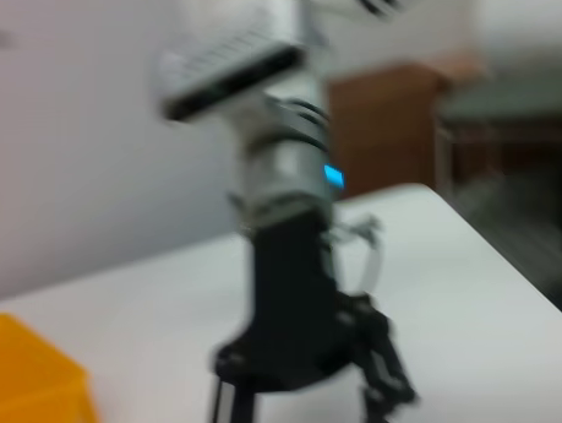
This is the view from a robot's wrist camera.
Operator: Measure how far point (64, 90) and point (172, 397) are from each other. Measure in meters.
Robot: 0.425 meters
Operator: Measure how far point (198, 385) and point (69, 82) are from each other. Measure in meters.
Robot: 0.428 meters
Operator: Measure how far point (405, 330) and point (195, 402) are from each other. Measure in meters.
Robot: 0.162 meters
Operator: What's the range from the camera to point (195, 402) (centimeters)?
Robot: 53.8 centimeters
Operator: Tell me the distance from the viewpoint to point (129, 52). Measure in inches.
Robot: 33.4 inches
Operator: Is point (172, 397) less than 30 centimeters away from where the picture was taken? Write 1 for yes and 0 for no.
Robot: 0
